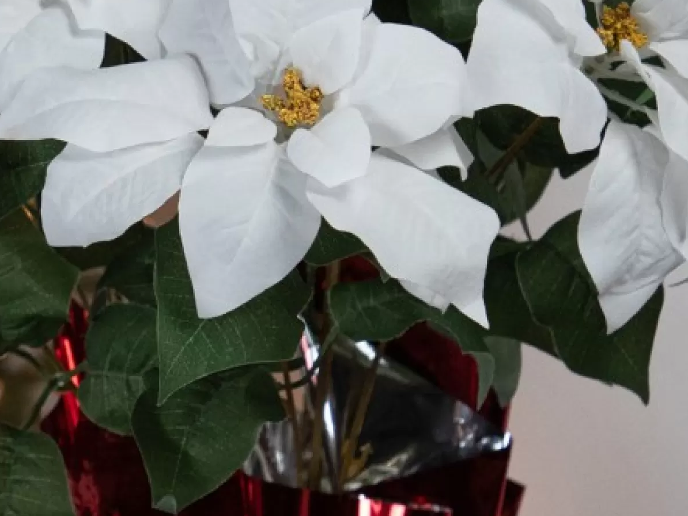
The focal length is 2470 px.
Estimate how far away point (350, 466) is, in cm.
119.7
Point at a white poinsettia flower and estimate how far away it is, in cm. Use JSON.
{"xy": [329, 136], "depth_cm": 93.0}
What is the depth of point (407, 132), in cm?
94.0
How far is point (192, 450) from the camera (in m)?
1.017
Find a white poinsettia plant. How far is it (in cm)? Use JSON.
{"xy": [254, 110], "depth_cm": 95.9}
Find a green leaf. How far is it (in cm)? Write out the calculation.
Pixel: (567, 310)
Endpoints: (496, 251), (648, 384)
Apparent span = sqrt((648 - 496)^2 + (384 - 251)^2) = 202 px
Real span ≈ 8.5 cm
Depth = focal length * real span / apparent span = 2470 * 8.5 / 202 = 103.9 cm
